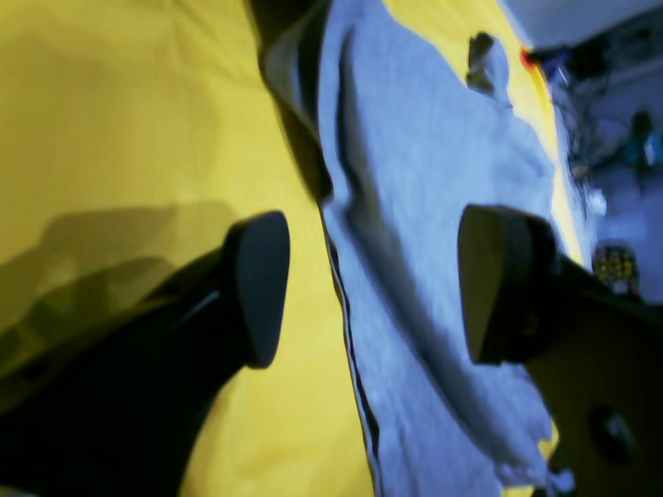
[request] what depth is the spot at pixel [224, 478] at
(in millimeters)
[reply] It's roughly 155 millimeters from the lens.
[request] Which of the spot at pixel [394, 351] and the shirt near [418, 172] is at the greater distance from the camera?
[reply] It's the shirt near [418, 172].
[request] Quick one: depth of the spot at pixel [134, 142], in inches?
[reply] It's roughly 6.2 inches from the lens.
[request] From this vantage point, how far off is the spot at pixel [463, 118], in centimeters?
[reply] 34.2 centimeters or so.
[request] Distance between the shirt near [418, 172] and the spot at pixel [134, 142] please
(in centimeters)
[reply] Best guess: 18.2 centimeters.
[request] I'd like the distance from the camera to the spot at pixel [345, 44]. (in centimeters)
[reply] 22.8 centimeters, roughly.
